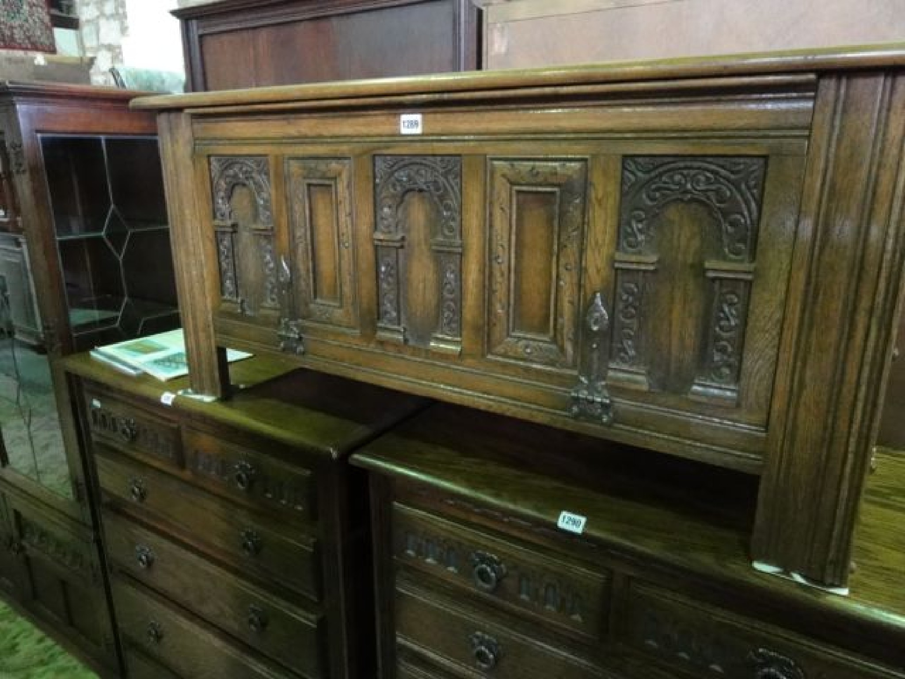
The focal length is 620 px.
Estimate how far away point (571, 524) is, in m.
0.88
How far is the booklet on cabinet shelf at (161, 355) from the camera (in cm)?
149.7
